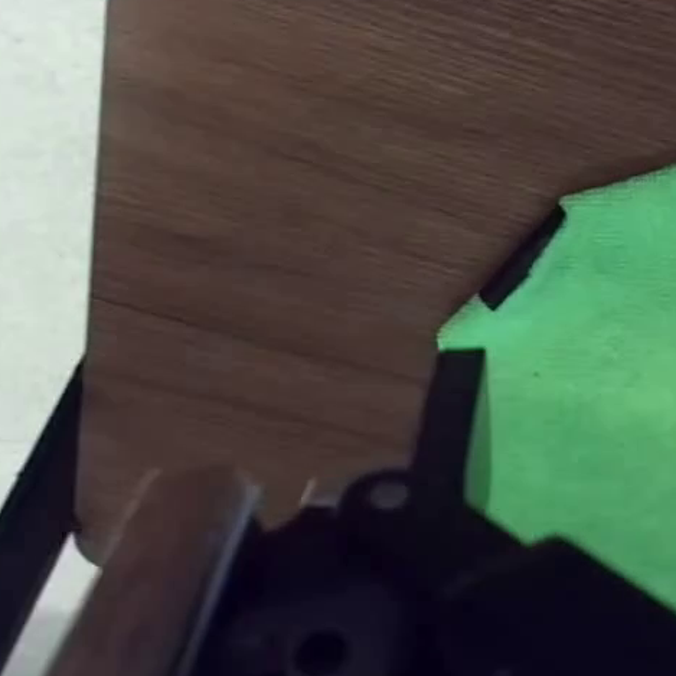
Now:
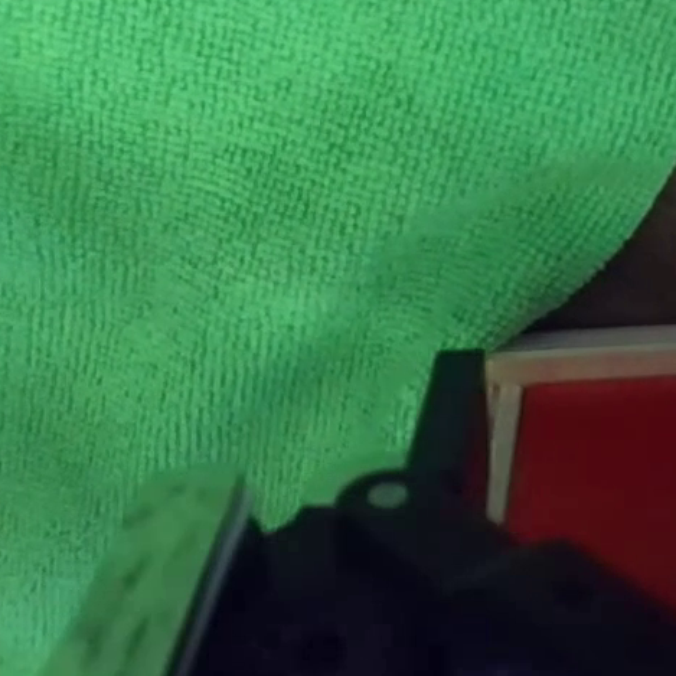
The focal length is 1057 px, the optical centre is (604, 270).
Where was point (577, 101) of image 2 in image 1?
out of view
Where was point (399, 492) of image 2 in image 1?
on the gripper
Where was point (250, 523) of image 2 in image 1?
on the gripper
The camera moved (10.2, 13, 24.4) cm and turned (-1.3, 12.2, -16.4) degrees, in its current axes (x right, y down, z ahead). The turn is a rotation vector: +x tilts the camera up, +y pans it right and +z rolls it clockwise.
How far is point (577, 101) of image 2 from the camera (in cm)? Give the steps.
Same point in image 1: out of view, so can't triangulate
Depth by eye ≈ 19.6 cm
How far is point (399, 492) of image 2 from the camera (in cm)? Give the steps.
Same point in image 1: it moves with the camera, so can't triangulate
Depth by eye ≈ 11.4 cm
